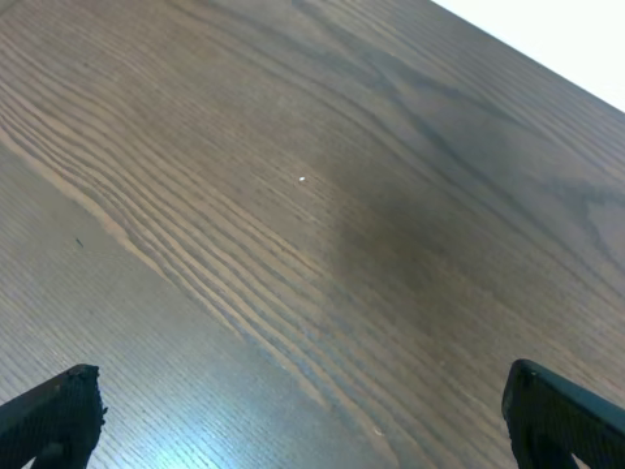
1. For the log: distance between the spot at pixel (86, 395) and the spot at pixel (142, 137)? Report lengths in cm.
30.6 cm.
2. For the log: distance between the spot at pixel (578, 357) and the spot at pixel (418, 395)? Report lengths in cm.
12.5 cm.
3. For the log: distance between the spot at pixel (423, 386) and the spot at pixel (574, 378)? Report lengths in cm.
11.2 cm.
